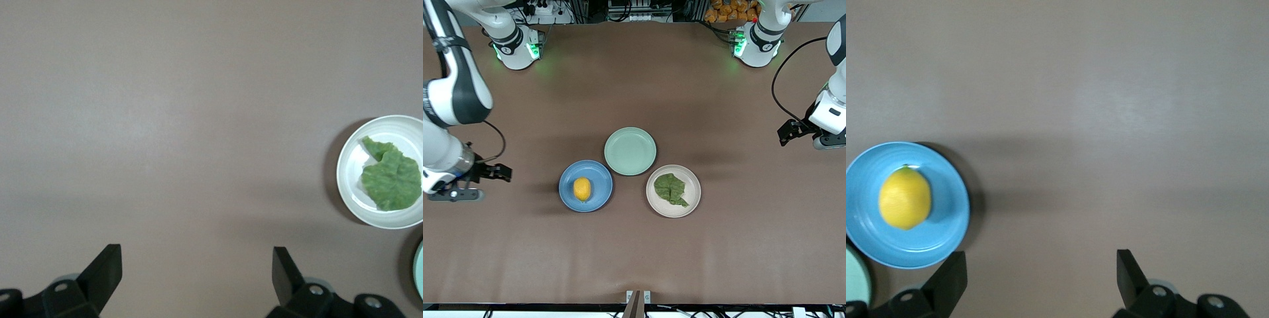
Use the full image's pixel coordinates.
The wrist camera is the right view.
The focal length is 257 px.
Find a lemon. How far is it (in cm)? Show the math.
Position in the image: (904, 197)
Edge pixels: (885, 180), (925, 219)
Apparent size = √((925 − 885)² + (219 − 180)²) = 56 px
Real size ≈ 7.5 cm
Distance = focal length × real size ÷ apparent size = 257 × 7.5 ÷ 56 = 34.4 cm
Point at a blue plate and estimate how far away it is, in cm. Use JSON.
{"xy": [949, 228], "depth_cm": 39.6}
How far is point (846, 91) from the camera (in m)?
0.383
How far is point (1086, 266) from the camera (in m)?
0.411
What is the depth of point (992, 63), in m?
0.373
